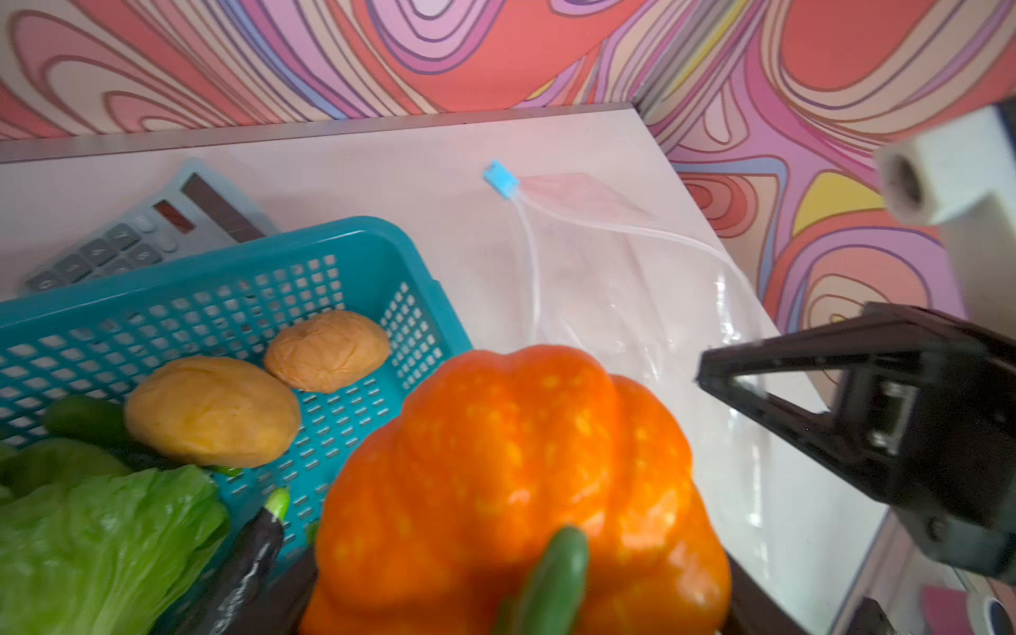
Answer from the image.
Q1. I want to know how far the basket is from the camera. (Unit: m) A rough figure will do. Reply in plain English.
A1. In this image, the depth of the basket is roughly 0.26 m.

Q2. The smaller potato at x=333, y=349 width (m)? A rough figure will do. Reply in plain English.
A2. In reality, the smaller potato at x=333, y=349 is 0.05 m wide.

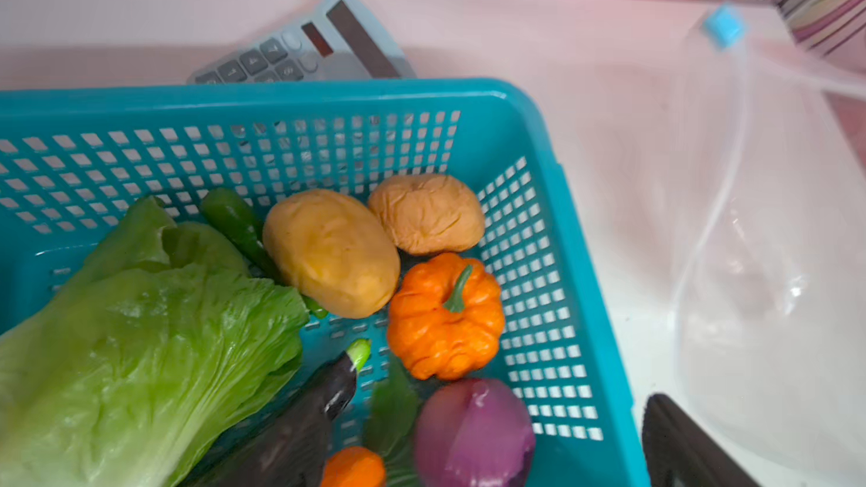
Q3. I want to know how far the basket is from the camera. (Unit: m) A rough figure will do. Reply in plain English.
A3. In this image, the depth of the basket is roughly 0.20 m.

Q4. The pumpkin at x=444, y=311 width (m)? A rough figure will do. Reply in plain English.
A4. In reality, the pumpkin at x=444, y=311 is 0.08 m wide.

